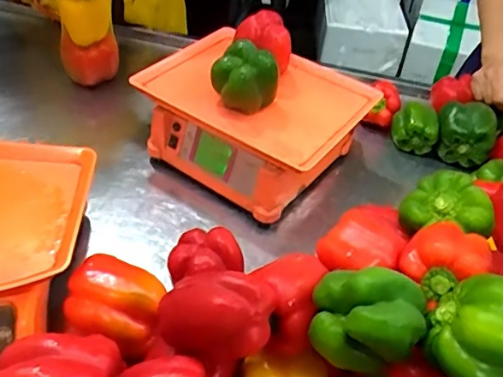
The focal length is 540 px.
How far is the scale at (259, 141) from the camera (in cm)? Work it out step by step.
Edge pixels: (138, 71), (317, 178)
Actual span ≈ 31.8 cm
Span in the image = √((317 − 138)² + (178 − 71)²) = 209 px
Depth = focal length × actual span ÷ span in the image = 540 × 31.8 ÷ 209 = 82.2 cm
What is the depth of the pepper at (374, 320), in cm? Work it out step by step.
Edge pixels: (308, 329), (427, 329)
Actual span ≈ 10.2 cm
Span in the image = 427 − 308 = 119 px
Depth = focal length × actual span ÷ span in the image = 540 × 10.2 ÷ 119 = 46.3 cm
